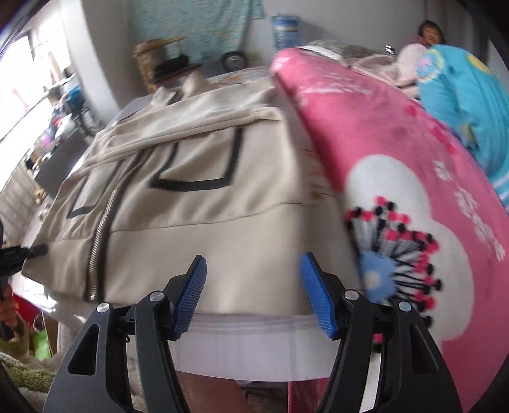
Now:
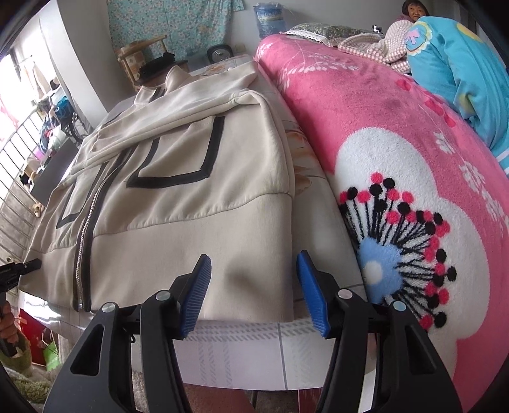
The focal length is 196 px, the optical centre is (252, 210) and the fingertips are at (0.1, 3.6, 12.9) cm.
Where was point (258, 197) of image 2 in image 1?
[278, 206]
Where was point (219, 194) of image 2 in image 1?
[240, 201]
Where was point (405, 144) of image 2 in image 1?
[407, 172]
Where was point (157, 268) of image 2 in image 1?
[177, 266]
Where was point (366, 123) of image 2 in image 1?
[374, 150]
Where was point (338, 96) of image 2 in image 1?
[351, 121]
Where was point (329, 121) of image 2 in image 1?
[341, 145]
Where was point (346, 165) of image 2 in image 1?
[354, 187]
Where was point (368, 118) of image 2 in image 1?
[377, 145]
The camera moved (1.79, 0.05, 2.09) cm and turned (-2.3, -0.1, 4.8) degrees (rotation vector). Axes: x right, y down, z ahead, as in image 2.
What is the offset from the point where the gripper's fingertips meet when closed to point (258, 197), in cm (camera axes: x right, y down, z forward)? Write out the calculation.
Match in image 1: (278, 206)
Lens distortion: small
With the camera's turn undone = (278, 206) rotated by (2.3, 0.1, -4.8) degrees = (278, 196)
Shift in x = 278 − 258 = 20 px
Pixels from centre = 278 − 252 = 26 px
Depth = (focal length × move right − pixels from centre × move ahead) / shift = (196 × 1.79 − 26 × 2.09) / 20 = (350.84 − 54.34) / 20 = 296.5 / 20 = 14.8 cm
Right of the camera = (x − centre x) × depth / focal length = (258 − 252) × 14.8 / 196 = 0.5 cm
Down from the camera = (y − centre y) × depth / focal length = (197 − 210) × 14.8 / 196 = -1.0 cm
From the fingertips = (right, down, depth) − fingertips = (0.5, -1.0, 14.8) − (0.1, 3.6, 12.9) = (0.4, -4.6, 1.9) cm
Between the fingers? no
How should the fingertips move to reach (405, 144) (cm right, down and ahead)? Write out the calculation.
Match in image 1: (407, 172)
Lens distortion: too large to triangulate
Estimated depth ≈ 13.8 cm
Right of the camera ≈ 14.7 cm
Down from the camera ≈ -6.4 cm
From the fingertips = (right, down, depth) − fingertips = (14.7, -6.4, 13.8) − (0.1, 3.6, 12.9) = (14.6, -10.0, 0.9) cm
Between the fingers? no
